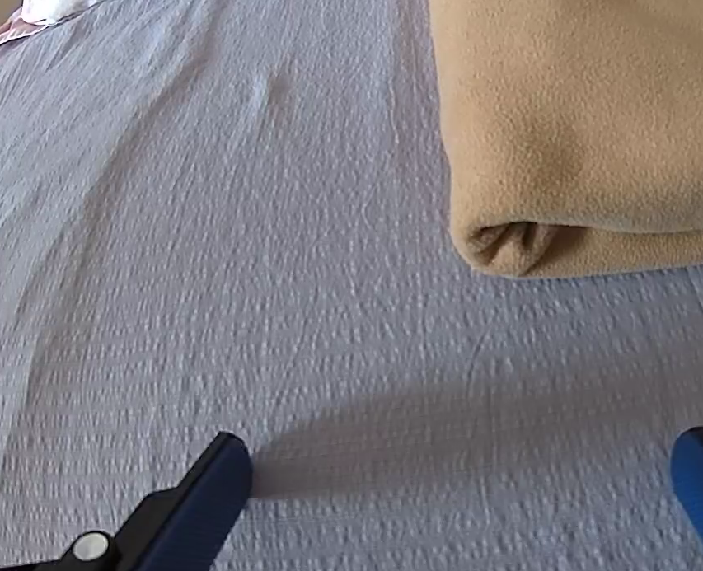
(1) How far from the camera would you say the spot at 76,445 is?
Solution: about 13.6 cm
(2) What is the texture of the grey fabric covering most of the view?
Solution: Crinkled
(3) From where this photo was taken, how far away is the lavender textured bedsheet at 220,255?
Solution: about 15.9 cm
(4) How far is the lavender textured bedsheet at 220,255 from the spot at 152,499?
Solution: about 8.7 cm
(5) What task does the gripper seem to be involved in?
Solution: Folding laundry
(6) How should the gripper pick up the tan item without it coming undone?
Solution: Pinch all its layers together
